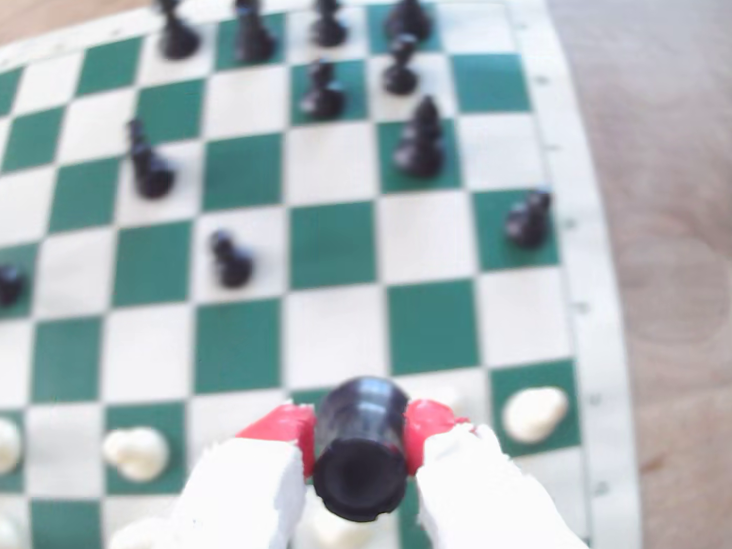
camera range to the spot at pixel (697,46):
30.1 cm
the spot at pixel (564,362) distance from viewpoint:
24.1 cm
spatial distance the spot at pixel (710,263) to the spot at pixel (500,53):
14.1 cm
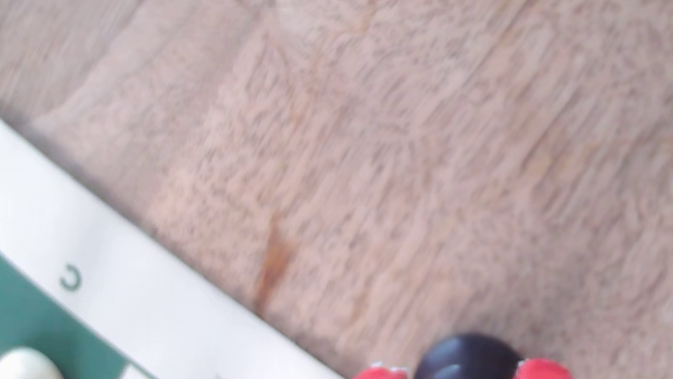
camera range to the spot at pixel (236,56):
13.9 cm
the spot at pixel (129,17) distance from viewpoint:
14.1 cm
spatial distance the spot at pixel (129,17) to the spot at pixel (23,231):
4.9 cm
